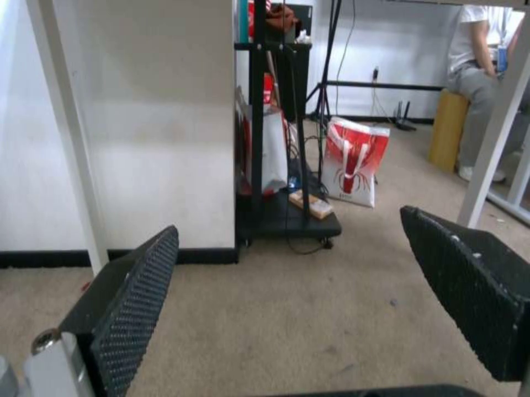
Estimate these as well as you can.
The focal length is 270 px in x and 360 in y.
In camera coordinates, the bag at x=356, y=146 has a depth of 1.3 metres.
